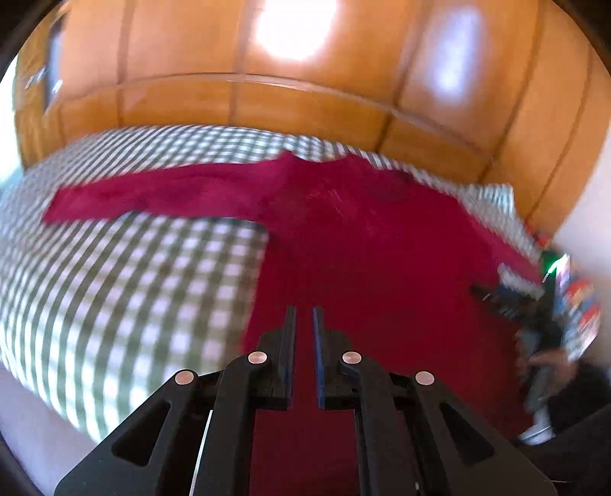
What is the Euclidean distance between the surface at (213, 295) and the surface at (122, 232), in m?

0.16m

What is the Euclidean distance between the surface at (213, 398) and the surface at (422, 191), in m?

0.46m

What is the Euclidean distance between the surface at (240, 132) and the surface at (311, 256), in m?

0.38m

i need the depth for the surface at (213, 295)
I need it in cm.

21cm

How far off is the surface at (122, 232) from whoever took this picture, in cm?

23cm

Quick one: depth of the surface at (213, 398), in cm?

6cm

